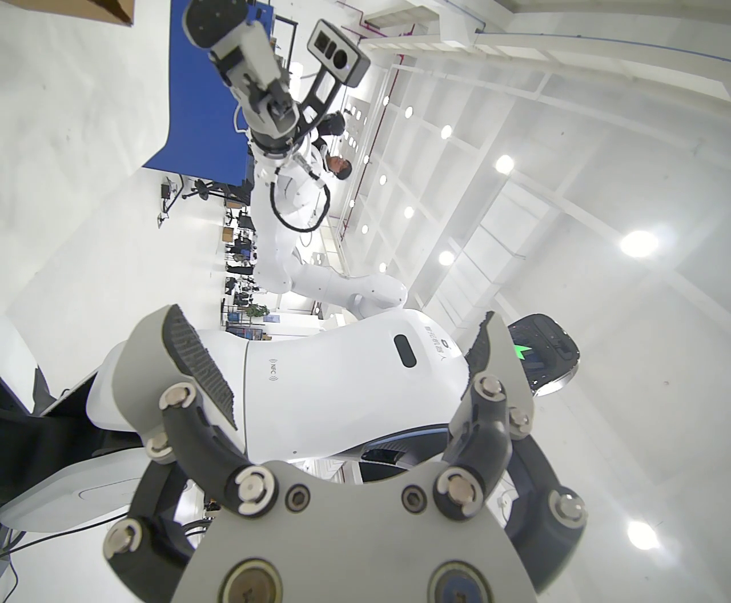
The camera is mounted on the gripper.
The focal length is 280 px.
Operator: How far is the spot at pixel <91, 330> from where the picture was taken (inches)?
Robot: Approx. 62.3 inches
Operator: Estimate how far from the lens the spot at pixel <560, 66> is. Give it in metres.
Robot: Approx. 3.996 metres
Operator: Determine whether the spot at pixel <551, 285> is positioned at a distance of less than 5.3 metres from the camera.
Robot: Yes
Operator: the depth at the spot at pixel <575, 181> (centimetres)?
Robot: Approx. 387.8 centimetres
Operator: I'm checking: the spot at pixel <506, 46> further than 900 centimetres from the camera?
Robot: No
